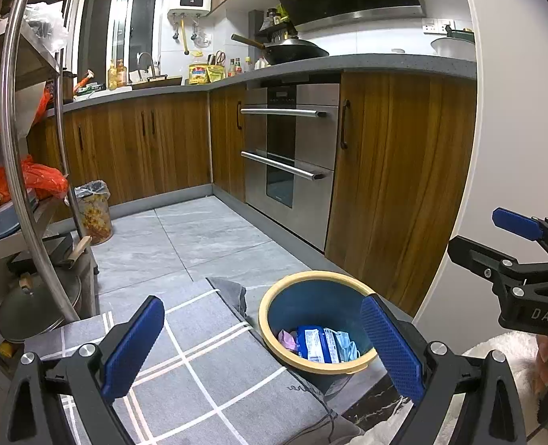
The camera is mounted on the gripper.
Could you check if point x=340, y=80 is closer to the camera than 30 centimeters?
No
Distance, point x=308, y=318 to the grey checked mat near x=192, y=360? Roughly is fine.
0.32 meters
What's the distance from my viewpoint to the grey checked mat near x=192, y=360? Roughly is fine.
0.36 meters
